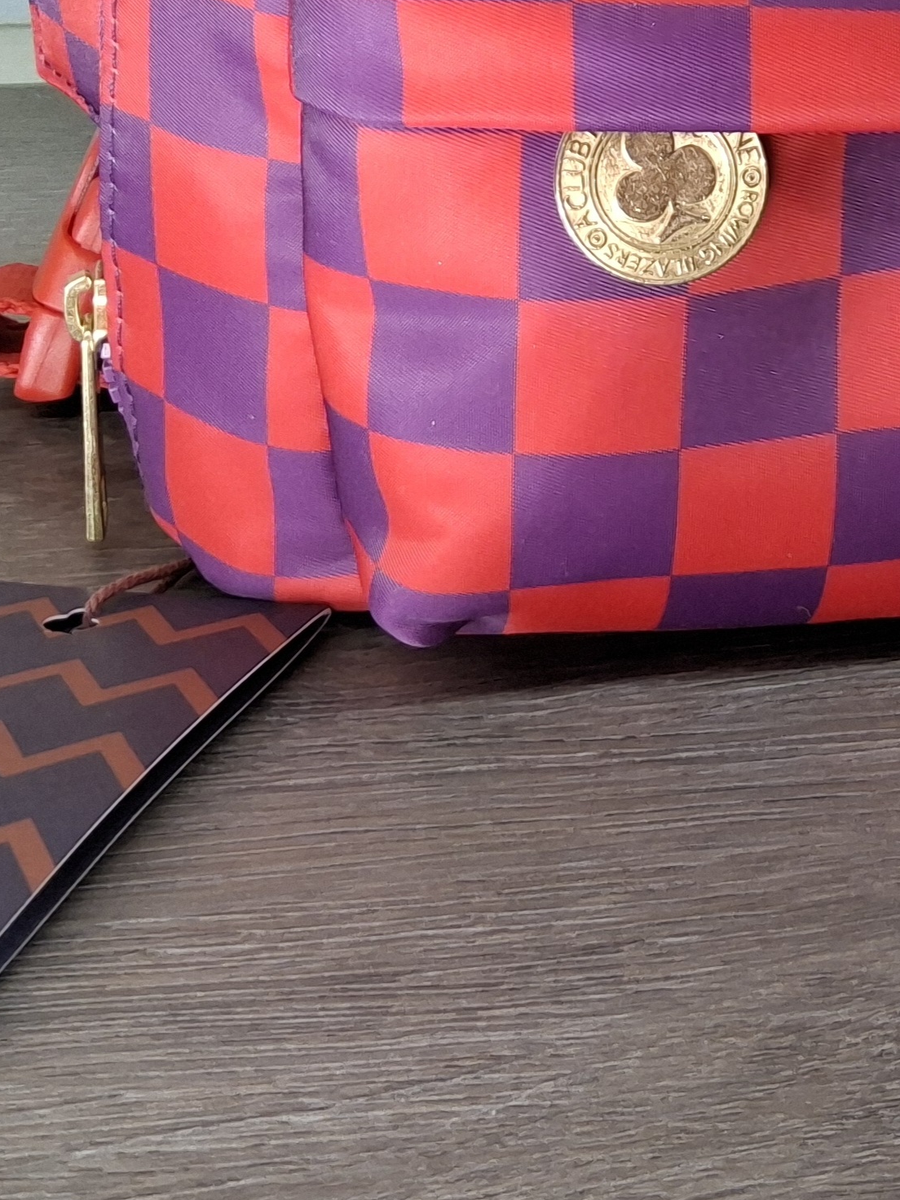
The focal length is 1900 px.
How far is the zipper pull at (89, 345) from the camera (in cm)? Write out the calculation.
Edges: (82, 272), (98, 543)
True size ≈ 3.7 cm
Size in the image = √((98 - 82)² + (543 - 272)²) = 271 px
Depth = focal length · true size / size in the image = 1900 · 3.7 / 271 = 25.9 cm
